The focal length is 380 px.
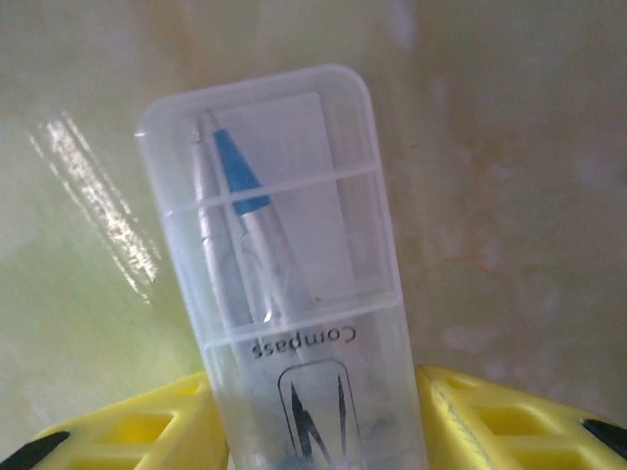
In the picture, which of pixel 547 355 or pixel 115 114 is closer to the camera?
pixel 115 114

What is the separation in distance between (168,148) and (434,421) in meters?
0.076

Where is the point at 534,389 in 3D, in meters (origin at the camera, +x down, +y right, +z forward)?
(0.045, 0.063, 0.110)

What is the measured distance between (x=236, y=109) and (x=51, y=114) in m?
0.039

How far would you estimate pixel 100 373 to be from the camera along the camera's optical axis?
95 millimetres

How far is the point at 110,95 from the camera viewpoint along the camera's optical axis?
3.02 inches

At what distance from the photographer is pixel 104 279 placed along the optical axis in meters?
0.088

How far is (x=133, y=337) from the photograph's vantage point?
0.093m

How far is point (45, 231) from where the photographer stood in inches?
3.29

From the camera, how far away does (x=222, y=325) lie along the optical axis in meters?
0.076

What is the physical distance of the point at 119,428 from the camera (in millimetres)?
69

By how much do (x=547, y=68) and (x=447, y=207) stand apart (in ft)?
0.121

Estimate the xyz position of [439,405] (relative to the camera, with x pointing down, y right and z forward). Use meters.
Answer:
(0.034, 0.025, 0.076)

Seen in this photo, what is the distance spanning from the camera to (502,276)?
0.321ft

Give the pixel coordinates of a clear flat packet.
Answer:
(284, 255)

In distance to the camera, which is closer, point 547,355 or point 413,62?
point 413,62

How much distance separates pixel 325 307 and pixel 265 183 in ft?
0.090
